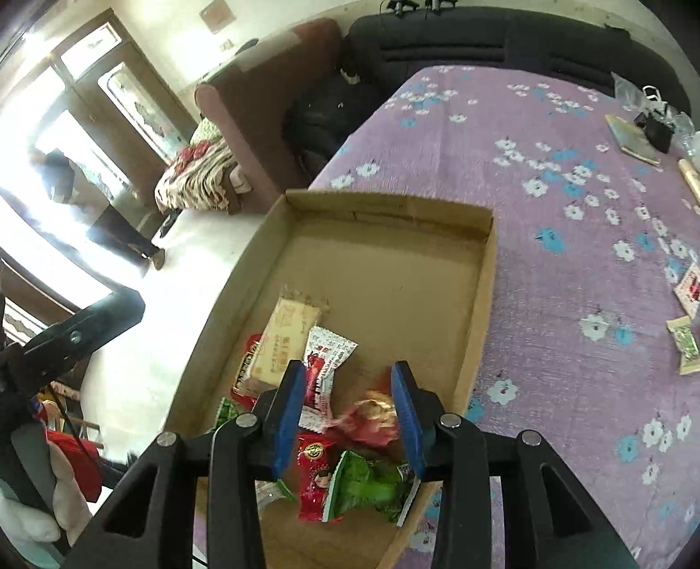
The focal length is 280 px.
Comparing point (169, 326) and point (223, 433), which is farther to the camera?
point (169, 326)

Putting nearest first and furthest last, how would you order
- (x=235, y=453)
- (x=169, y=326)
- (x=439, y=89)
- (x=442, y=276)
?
(x=235, y=453)
(x=442, y=276)
(x=439, y=89)
(x=169, y=326)

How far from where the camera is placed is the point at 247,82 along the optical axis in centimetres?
87.1

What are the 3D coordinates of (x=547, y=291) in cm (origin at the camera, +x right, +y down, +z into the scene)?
(15.3, 0.4, 17.6)

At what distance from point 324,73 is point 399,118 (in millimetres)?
1203

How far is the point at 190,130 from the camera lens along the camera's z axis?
2.311 m

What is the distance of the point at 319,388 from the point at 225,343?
108mm

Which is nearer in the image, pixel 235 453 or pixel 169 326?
pixel 235 453

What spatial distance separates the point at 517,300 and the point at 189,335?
5.199ft

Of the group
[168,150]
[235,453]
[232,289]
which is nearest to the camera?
[235,453]

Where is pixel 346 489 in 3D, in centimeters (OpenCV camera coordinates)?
(-0.2, 11.6, 12.6)

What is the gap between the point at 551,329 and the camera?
0.162 metres

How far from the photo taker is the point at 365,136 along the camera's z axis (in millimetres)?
347

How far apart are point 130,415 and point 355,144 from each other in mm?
1968

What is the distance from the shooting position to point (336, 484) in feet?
0.419

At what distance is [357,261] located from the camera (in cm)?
24.0

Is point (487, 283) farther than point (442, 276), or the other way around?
point (442, 276)

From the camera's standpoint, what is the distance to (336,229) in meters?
0.264

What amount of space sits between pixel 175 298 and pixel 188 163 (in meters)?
1.050

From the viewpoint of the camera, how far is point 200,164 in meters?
1.562

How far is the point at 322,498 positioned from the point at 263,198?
4.809 feet

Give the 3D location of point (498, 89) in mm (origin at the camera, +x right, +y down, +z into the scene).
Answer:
(255, -340, 340)

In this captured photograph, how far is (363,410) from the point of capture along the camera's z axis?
0.147 m
